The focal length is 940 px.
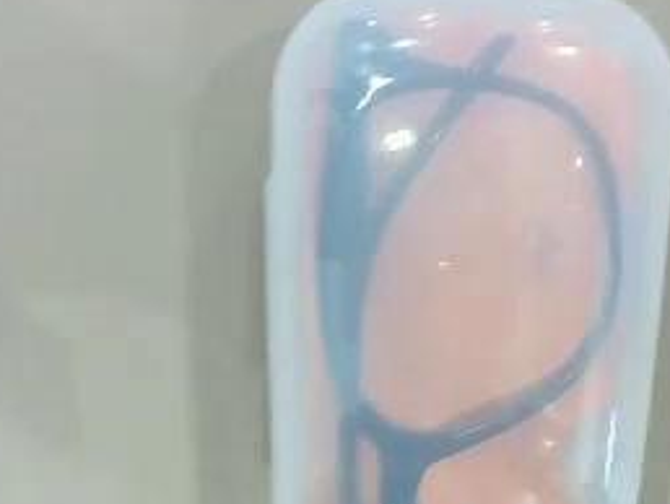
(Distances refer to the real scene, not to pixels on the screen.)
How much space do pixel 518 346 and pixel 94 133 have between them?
86 mm

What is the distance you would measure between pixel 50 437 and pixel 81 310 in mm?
28

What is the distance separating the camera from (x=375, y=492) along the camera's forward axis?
171 mm

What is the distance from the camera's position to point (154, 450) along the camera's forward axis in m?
0.179

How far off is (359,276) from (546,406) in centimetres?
4.2

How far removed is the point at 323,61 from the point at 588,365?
0.072m

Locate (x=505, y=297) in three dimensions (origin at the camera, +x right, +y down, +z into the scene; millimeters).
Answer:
(30, 8, 164)

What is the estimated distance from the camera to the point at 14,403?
0.181 metres

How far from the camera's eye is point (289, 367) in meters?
0.172

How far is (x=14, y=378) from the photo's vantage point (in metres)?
0.179

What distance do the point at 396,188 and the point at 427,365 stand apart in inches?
1.26

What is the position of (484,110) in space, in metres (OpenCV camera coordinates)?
(0.025, -0.024, 0.159)

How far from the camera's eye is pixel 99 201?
0.170 m

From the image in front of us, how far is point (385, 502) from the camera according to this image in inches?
6.75

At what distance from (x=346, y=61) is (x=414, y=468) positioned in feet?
0.244

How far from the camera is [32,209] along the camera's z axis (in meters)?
0.172

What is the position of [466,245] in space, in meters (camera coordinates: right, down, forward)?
(0.023, -0.001, 0.164)

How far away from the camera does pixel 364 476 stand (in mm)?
172
